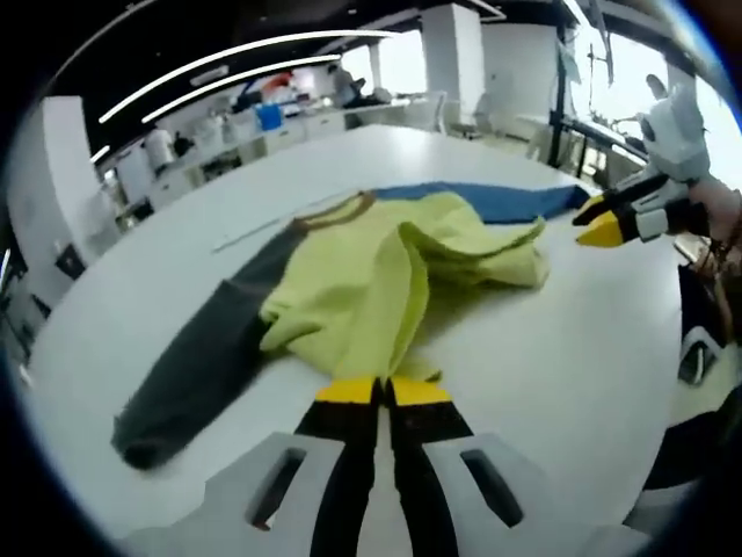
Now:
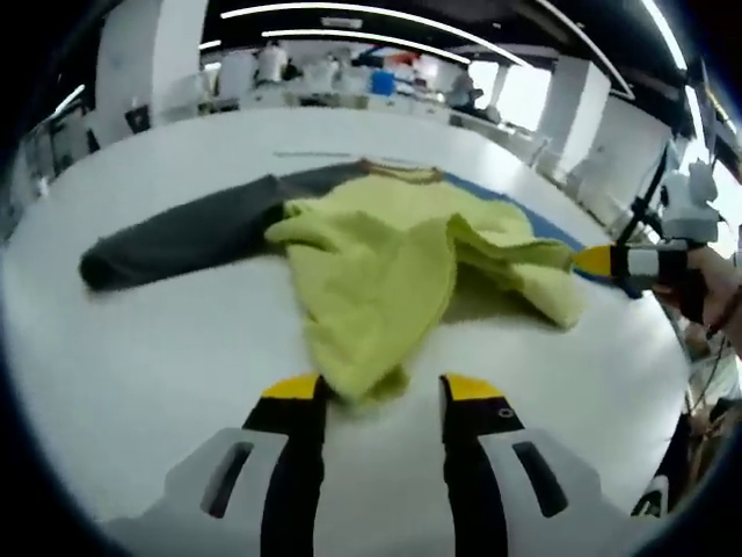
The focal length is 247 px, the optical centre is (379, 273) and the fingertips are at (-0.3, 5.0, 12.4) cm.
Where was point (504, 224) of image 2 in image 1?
[450, 223]
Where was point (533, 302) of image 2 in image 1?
[504, 280]
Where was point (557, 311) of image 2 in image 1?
[528, 277]
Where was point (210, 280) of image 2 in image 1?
[242, 410]
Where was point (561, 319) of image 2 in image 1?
[534, 281]
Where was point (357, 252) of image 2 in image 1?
[342, 319]
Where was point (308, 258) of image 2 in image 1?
[310, 342]
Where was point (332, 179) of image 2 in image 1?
[279, 256]
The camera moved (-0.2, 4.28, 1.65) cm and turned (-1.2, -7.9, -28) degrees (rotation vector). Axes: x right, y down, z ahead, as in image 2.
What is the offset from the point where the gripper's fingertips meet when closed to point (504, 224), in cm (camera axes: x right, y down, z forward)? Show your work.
In image 1: (450, 223)
Lens distortion: too large to triangulate
Estimated depth ≈ 26.1 cm
Right of the camera ≈ 14.8 cm
Down from the camera ≈ -5.8 cm
Offset = (right, down, depth) − fingertips = (14.8, -5.8, 26.1) − (-0.3, 5.0, 12.4) = (15.1, -10.8, 13.7) cm
Is that point where the fingertips would close? no
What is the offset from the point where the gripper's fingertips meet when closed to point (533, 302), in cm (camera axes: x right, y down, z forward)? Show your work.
In image 1: (504, 280)
Lens distortion: too large to triangulate
Estimated depth ≈ 17.9 cm
Right of the camera ≈ 13.1 cm
Down from the camera ≈ 2.4 cm
Offset = (right, down, depth) − fingertips = (13.1, 2.4, 17.9) − (-0.3, 5.0, 12.4) = (13.4, -2.6, 5.5) cm
Is that point where the fingertips would close? no
